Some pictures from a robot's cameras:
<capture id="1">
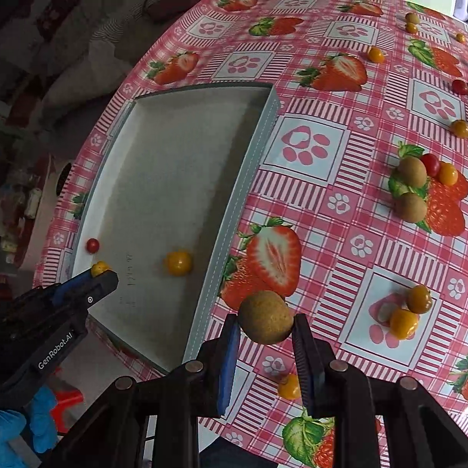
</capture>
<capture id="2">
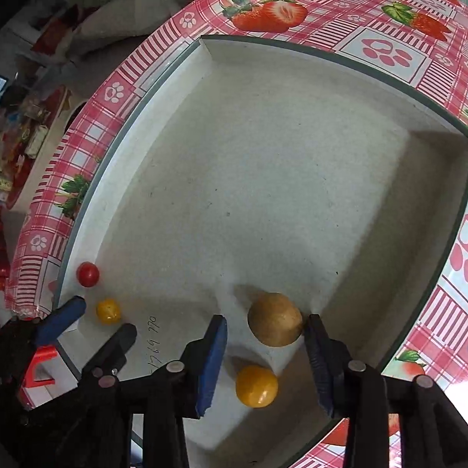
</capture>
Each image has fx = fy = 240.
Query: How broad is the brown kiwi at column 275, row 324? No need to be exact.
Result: Close to 1 inch.
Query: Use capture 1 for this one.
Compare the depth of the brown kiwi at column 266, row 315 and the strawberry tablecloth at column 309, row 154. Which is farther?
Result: The strawberry tablecloth is the farther one.
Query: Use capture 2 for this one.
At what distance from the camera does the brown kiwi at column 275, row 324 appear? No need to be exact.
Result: The brown kiwi at column 275, row 324 sits about 4 inches away.
